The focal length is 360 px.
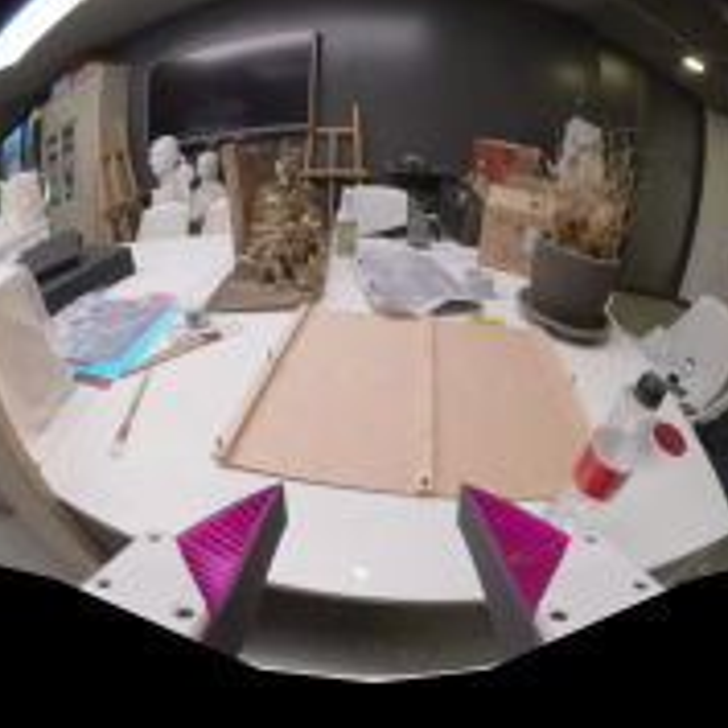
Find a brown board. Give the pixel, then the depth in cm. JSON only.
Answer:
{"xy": [396, 401], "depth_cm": 56.7}

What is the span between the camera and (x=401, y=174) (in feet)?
7.49

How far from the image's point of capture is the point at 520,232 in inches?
38.59

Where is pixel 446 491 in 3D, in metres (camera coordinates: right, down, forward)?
(0.102, 0.161, 0.426)

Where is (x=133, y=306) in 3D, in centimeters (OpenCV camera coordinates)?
(-58.6, -14.2, 76.6)

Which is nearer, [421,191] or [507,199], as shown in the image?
[507,199]

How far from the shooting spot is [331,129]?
220.0 cm

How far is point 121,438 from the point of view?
1.514ft

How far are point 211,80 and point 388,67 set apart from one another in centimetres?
137.0

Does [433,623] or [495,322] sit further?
[433,623]

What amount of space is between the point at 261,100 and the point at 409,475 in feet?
9.04

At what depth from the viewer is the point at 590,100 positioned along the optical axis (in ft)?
6.20

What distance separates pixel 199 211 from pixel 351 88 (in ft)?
4.63

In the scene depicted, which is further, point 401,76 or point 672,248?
point 672,248

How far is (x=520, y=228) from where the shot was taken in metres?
0.97

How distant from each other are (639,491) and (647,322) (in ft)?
10.14

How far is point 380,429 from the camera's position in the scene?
516 millimetres

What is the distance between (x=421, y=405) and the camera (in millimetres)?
541

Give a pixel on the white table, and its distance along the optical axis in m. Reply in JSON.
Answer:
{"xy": [409, 549], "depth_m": 0.363}
